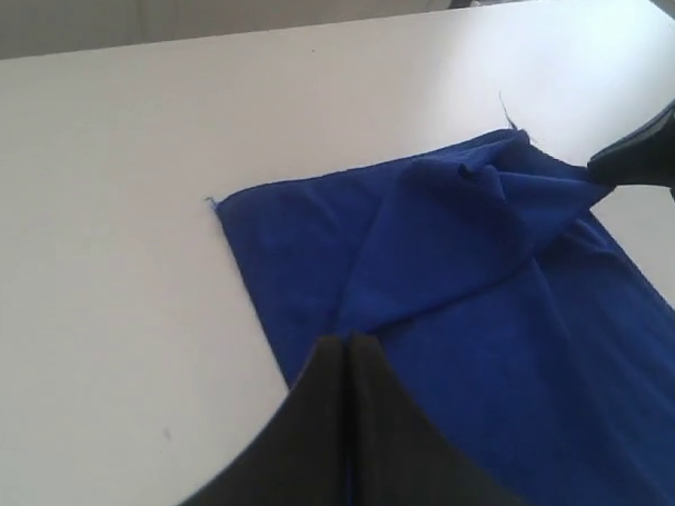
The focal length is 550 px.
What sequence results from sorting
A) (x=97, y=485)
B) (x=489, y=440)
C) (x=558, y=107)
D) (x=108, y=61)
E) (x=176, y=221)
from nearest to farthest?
(x=97, y=485), (x=489, y=440), (x=176, y=221), (x=108, y=61), (x=558, y=107)

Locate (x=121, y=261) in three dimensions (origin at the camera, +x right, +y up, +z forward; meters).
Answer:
(-0.138, -0.006, 0.354)

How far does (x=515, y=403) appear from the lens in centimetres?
33.8

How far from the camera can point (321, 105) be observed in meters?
0.48

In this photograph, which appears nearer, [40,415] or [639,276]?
[40,415]

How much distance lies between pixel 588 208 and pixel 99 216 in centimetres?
35.7

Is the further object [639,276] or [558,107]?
[558,107]

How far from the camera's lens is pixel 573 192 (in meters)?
0.43

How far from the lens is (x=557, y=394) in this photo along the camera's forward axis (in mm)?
345

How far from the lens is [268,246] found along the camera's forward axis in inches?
14.77

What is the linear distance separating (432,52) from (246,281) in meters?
0.35

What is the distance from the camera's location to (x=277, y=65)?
509mm

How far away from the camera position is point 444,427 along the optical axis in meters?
0.32

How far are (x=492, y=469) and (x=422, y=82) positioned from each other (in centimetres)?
36.3

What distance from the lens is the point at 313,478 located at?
6.8 centimetres

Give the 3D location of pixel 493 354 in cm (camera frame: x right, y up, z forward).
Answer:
(10.0, -6.5, 35.6)

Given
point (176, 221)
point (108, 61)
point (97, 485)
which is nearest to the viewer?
point (97, 485)

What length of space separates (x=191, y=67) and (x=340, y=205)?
20.0 cm

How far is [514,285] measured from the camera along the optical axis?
392 mm

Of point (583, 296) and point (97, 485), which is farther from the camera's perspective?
point (583, 296)

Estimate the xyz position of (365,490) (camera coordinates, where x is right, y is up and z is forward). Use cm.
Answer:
(0.3, -2.8, 6.7)

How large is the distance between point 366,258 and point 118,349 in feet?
0.55

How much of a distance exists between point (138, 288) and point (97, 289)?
0.077 ft
